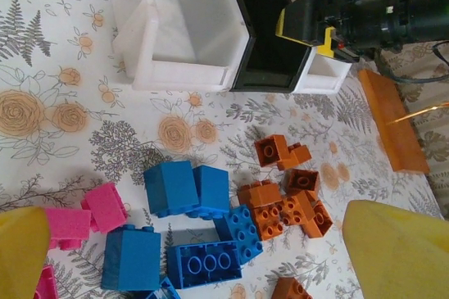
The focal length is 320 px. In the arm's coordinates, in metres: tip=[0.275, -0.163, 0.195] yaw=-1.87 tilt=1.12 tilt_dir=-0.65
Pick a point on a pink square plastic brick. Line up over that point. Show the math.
Pink square plastic brick: pixel (103, 201)
Going straight down, the gripper lands at: (46, 266)
Gap right in the picture ≈ 0.023 m
Gap up in the picture ≈ 0.041 m
Picture right, in the arm's axes = (cos(yaw), sin(yaw)) = (cos(-1.87), sin(-1.87)) = (-0.295, -0.956)
Picture up, in the arm's axes = (-sin(yaw), cos(yaw)) = (0.956, -0.295)
Move = gap right × picture right + gap up × picture up = 0.023 × (-0.295, -0.956) + 0.041 × (0.956, -0.295) = (0.032, -0.034) m
Goal = tip + move = (0.275, -0.163) + (0.032, -0.034) = (0.307, -0.197) m
Length of the move = √(0.032² + (-0.034)²) = 0.047 m
Lined up before the move (within 0.02 m)? 0.047 ≥ 0.02, so no
